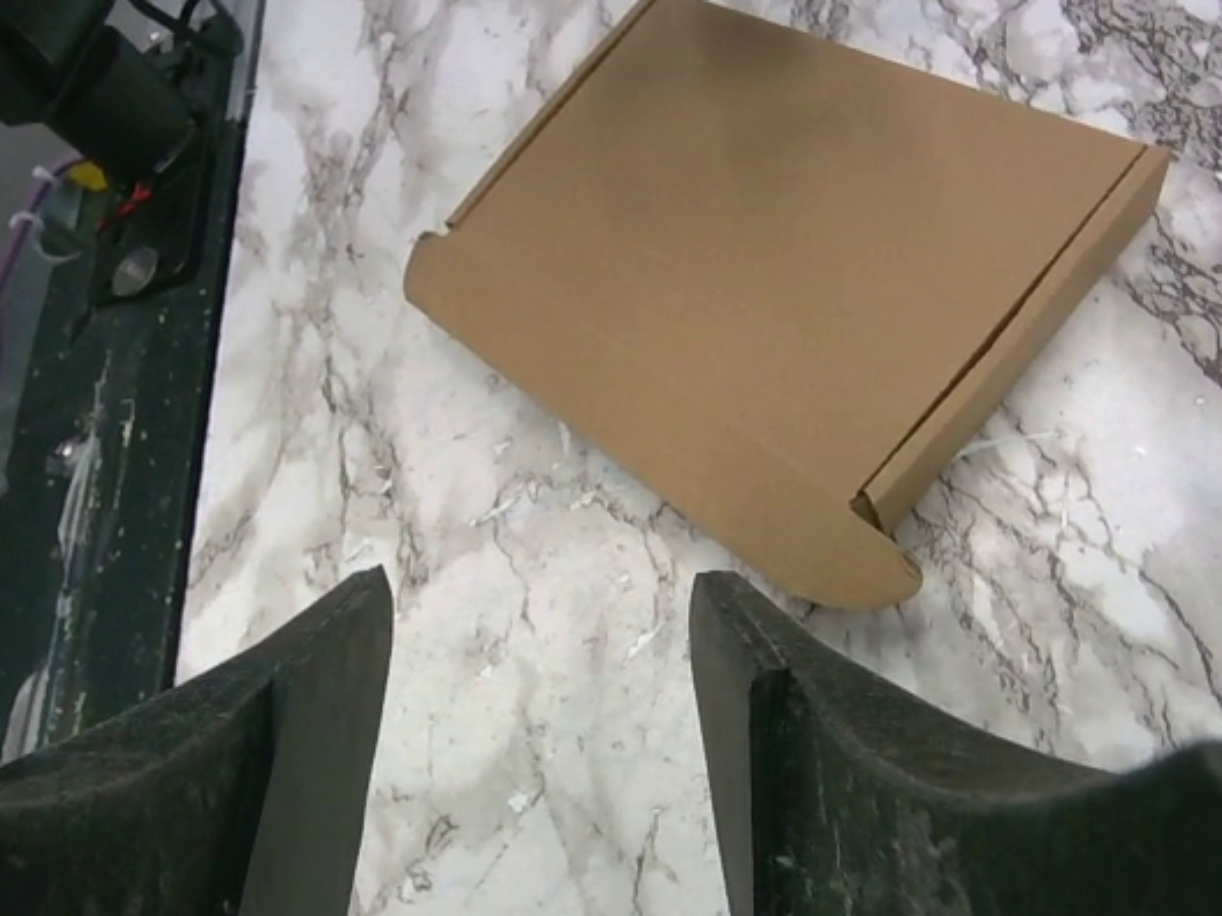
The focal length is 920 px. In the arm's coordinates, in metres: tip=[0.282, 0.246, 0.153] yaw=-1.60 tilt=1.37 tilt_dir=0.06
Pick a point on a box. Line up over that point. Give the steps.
Box: at (770, 256)
Going straight down, the gripper lands at: (737, 736)
Offset right in the picture ≈ 0.031 m
Offset up in the picture ≈ 0.140 m
Picture right, in the arm's axes = (cos(yaw), sin(yaw)) = (cos(-1.60), sin(-1.60)) = (-0.029, -1.000)
Picture up, in the arm's axes = (-sin(yaw), cos(yaw)) = (1.000, -0.029)
Move = offset right · picture right + offset up · picture up = 0.031 · (-0.029, -1.000) + 0.140 · (1.000, -0.029) = (0.139, -0.035) m
Target = tip + move = (0.282, 0.246) + (0.139, -0.035) = (0.421, 0.211) m
Length of the move = √(0.139² + (-0.035)²) = 0.143 m
Lined up to begin with (within 0.02 m)? 0.143 ≥ 0.02, so no
